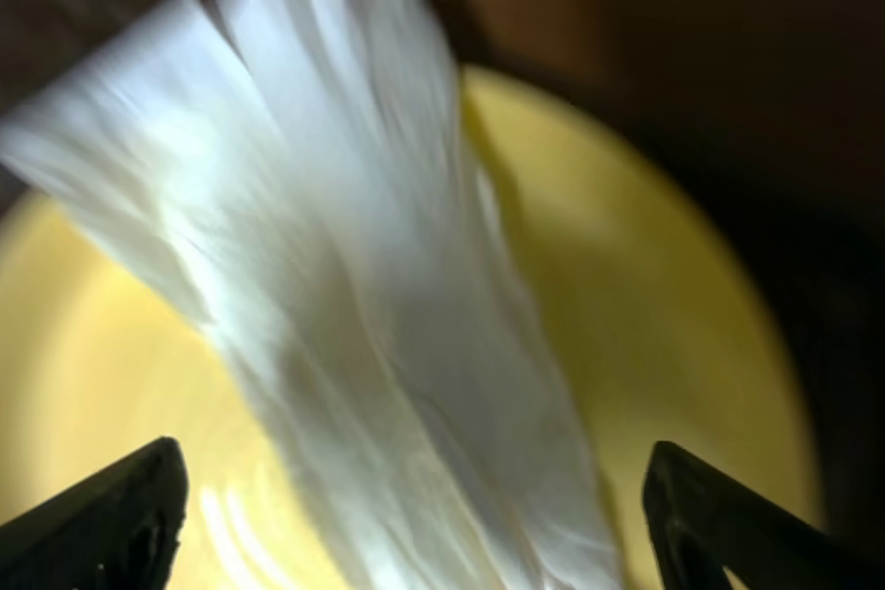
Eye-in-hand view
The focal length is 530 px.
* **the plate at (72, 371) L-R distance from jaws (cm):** left by 7.9
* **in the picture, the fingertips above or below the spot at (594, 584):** above
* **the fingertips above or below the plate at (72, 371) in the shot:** below
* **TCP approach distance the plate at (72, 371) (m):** 0.033
